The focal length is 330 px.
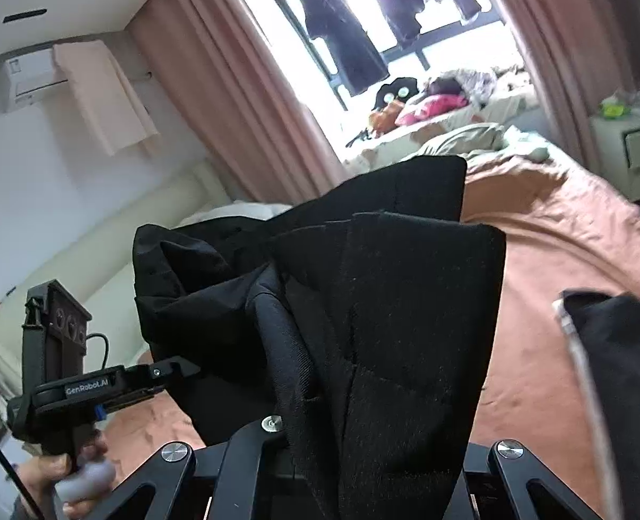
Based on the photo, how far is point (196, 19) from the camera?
1450 millimetres

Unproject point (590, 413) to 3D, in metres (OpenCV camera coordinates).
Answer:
(0.329, 0.184, 0.263)

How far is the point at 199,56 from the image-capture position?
1598mm

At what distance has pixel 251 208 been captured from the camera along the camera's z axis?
1539 mm

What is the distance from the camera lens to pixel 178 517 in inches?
1.97

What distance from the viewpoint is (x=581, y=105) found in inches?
41.69

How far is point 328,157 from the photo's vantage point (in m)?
1.76

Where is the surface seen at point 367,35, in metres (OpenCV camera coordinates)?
(0.286, -1.468, 1.748)

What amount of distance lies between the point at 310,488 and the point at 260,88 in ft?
6.16

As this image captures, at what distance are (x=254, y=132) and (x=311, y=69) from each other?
1.03 m

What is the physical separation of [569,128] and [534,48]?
43.0cm

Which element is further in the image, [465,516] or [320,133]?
[320,133]

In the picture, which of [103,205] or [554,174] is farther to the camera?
[103,205]

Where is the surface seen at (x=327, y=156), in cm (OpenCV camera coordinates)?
(3.6, -57.2, 175.3)

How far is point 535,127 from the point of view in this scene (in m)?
1.30

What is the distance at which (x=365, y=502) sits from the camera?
0.06 m

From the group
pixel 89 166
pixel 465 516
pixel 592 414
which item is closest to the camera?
pixel 465 516

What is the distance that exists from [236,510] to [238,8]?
2.02 meters

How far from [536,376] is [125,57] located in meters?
2.59

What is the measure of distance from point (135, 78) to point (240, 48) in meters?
0.82

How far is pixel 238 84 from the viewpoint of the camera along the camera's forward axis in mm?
1641

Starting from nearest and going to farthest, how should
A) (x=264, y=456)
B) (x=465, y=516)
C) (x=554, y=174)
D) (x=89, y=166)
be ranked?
(x=465, y=516), (x=264, y=456), (x=554, y=174), (x=89, y=166)
